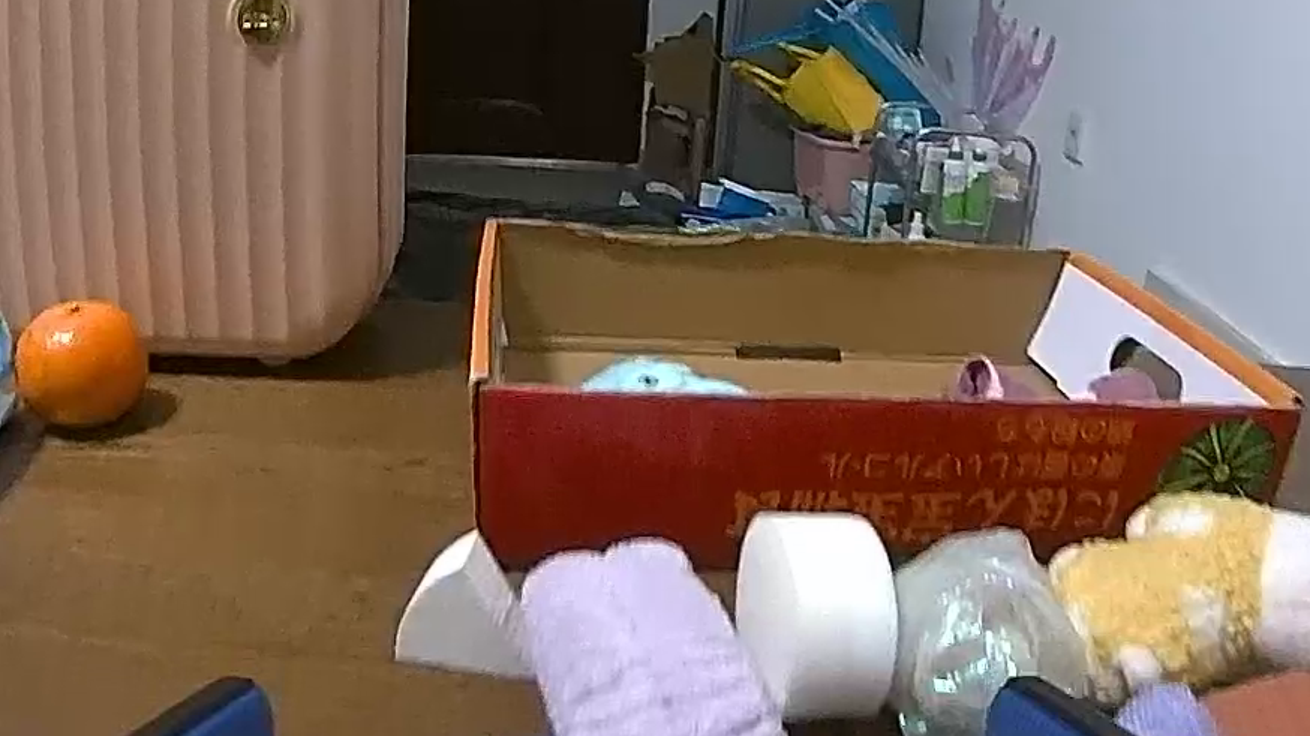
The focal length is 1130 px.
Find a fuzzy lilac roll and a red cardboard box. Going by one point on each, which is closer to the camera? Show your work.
Fuzzy lilac roll: pixel (648, 694), depth ≈ 26.1 cm
Red cardboard box: pixel (880, 454), depth ≈ 38.2 cm
Depths: 26.1 < 38.2
Answer: fuzzy lilac roll
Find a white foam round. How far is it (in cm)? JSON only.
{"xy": [816, 634], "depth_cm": 29.1}
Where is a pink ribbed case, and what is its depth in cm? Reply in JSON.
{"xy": [116, 117], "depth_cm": 48.0}
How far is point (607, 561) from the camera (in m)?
0.315
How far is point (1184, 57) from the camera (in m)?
1.434
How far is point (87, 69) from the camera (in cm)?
47.0
